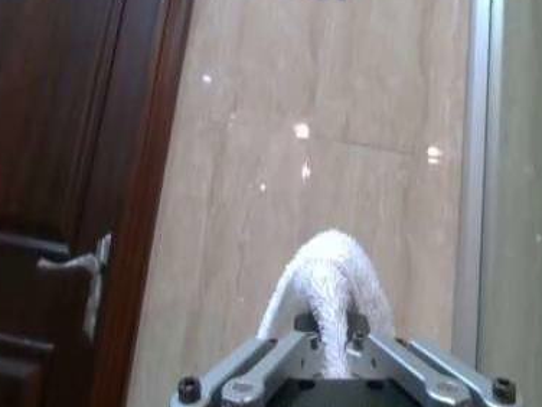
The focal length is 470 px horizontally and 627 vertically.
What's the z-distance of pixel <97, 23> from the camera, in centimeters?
98.9 centimeters.
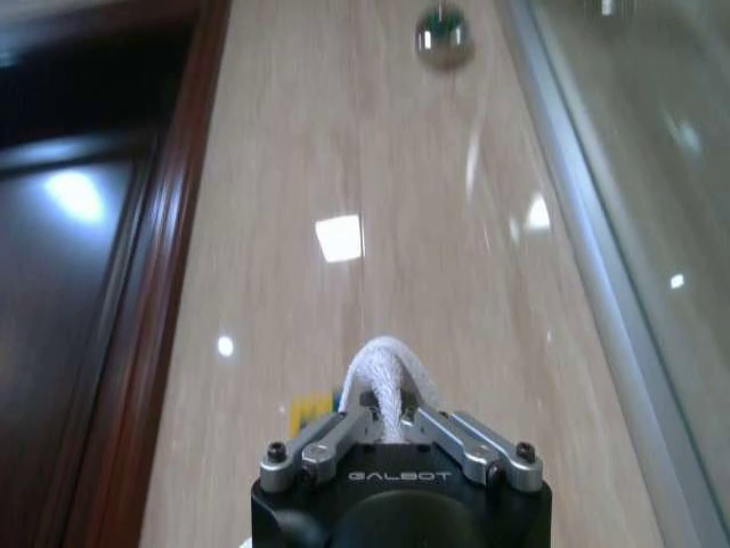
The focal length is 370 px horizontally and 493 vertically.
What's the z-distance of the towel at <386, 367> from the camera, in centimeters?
20.4 centimeters.
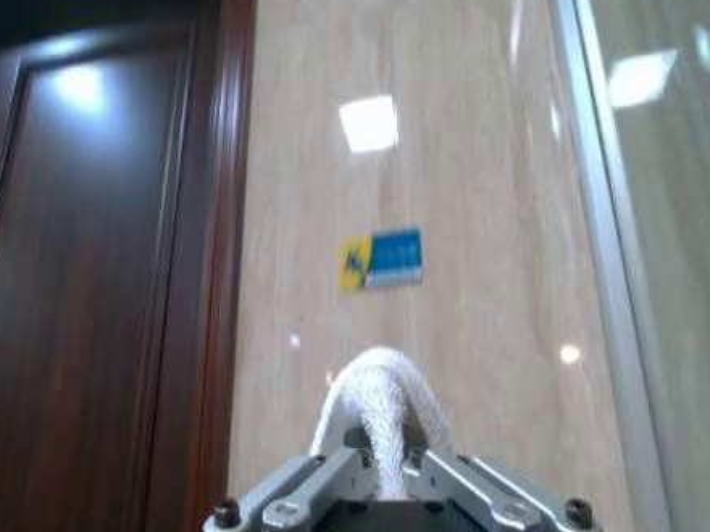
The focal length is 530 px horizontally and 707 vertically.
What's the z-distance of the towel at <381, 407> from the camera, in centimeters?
19.8 centimeters.
